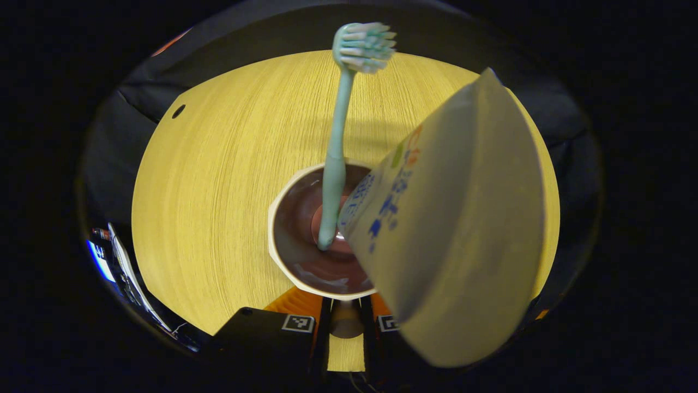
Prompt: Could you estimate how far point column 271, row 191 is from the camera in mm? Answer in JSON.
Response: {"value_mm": 249}

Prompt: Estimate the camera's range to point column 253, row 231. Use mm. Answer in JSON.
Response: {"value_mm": 241}

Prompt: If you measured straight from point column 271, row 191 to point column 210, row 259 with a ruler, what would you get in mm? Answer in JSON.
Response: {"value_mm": 198}

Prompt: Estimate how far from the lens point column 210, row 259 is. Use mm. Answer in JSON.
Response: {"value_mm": 234}

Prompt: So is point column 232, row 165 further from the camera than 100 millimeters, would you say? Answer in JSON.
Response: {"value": true}

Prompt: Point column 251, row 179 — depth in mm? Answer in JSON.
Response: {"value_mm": 251}

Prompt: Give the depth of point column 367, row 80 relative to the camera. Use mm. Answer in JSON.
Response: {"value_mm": 277}

